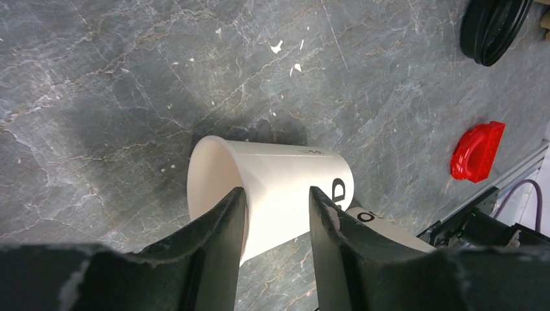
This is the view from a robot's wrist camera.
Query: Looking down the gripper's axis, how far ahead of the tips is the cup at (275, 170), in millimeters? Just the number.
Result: 22
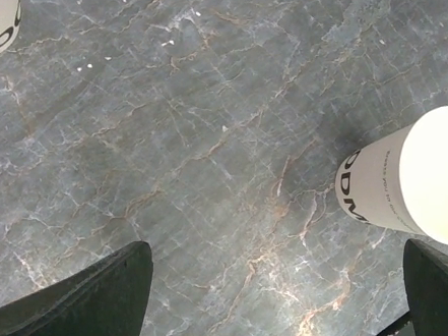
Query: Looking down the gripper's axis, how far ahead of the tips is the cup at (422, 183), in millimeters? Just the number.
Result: 96
